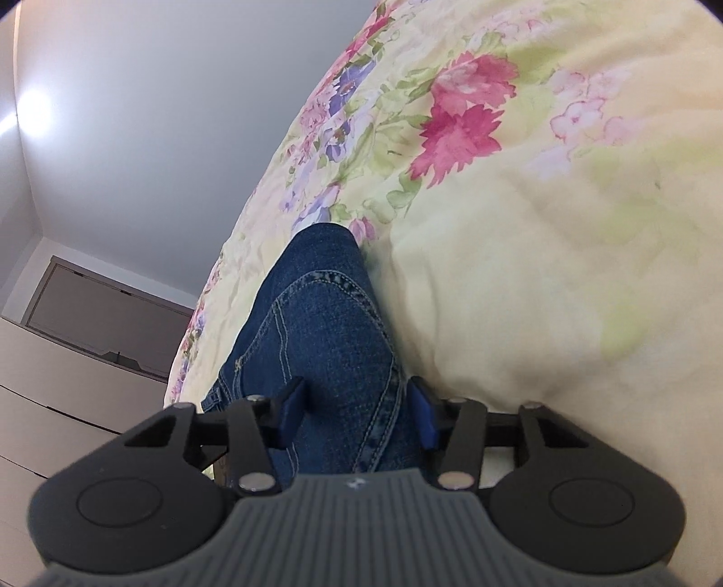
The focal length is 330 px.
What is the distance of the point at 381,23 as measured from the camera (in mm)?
372

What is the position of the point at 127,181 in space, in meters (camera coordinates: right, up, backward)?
(-1.555, 0.835, -1.810)

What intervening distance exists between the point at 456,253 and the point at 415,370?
0.053 m

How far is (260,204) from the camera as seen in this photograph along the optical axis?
1.972ft

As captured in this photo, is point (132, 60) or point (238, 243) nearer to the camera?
point (238, 243)

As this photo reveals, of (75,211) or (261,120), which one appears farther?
(75,211)

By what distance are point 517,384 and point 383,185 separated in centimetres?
15.7

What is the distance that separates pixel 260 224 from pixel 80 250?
116.49 inches

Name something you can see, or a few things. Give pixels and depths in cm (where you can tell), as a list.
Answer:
- jeans [316,289]: 15.9 cm
- bedspread [542,270]: 10.2 cm
- white dresser [68,384]

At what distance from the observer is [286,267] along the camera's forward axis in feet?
0.603

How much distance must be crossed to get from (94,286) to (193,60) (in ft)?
6.913

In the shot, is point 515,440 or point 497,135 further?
point 497,135

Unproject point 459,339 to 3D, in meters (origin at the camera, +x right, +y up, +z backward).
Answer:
(0.040, -0.014, -0.126)

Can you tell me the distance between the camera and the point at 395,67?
250 mm

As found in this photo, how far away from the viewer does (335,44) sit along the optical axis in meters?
1.241

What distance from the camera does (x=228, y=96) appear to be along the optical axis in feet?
4.715

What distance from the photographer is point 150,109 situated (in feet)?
4.671

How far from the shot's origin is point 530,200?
11.3 centimetres
